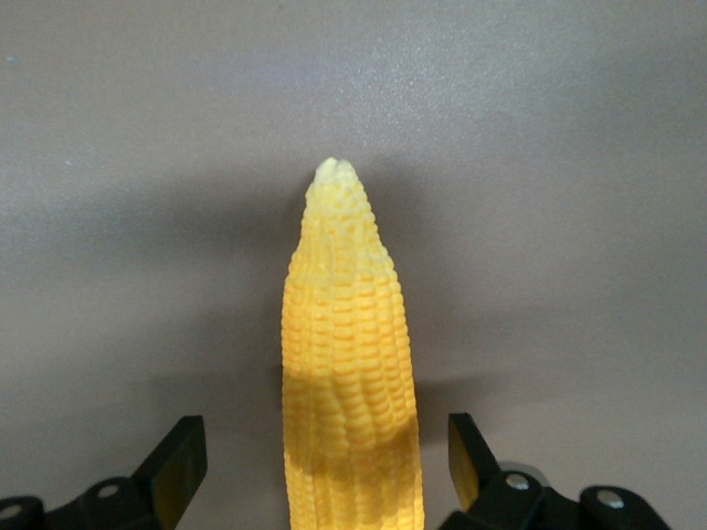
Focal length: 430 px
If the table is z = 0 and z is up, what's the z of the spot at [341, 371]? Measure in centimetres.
3.6 centimetres
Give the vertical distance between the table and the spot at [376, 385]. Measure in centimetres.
3.5 centimetres
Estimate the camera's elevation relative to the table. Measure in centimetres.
15.3 centimetres
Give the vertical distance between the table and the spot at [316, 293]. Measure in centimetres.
3.1 centimetres
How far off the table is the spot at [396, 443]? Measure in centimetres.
3.5 centimetres
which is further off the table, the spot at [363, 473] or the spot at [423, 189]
the spot at [363, 473]
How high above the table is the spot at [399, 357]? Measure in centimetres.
2.9 centimetres
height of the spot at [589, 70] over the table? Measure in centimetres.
0.0 centimetres
